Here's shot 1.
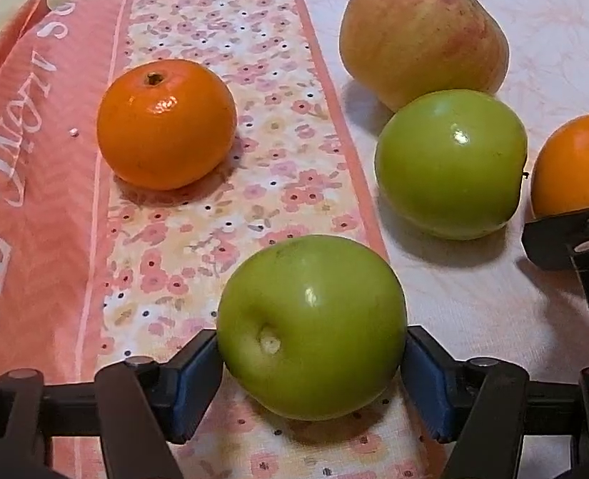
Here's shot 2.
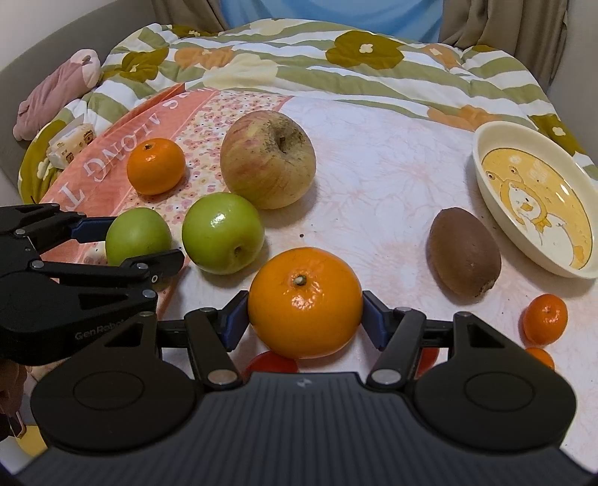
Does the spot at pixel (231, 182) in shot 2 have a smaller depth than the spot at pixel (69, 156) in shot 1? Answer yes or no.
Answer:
Yes.
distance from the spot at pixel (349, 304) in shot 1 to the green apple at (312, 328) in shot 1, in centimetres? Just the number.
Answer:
1
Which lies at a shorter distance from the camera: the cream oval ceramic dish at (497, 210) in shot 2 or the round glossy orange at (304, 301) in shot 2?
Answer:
round glossy orange
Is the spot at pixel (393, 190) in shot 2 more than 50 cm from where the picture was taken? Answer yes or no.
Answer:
No.
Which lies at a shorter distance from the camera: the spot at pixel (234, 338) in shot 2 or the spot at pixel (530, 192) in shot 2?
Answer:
spot at pixel (234, 338) in shot 2
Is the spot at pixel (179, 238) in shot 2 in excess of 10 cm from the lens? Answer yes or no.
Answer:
Yes.
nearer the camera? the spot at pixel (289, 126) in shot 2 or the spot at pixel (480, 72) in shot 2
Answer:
spot at pixel (289, 126) in shot 2
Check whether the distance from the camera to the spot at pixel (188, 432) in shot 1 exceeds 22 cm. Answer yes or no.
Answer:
No.
